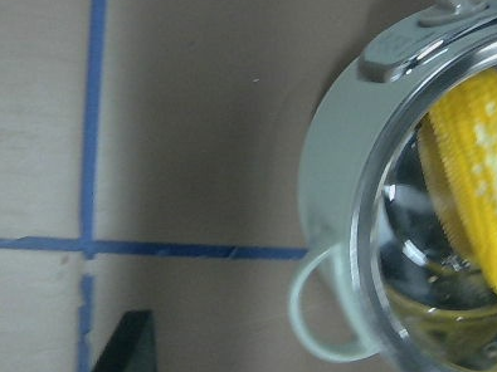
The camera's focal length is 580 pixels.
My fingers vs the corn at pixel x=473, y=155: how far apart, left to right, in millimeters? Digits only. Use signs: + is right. 101
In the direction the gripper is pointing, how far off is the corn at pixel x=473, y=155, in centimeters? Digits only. 19.5
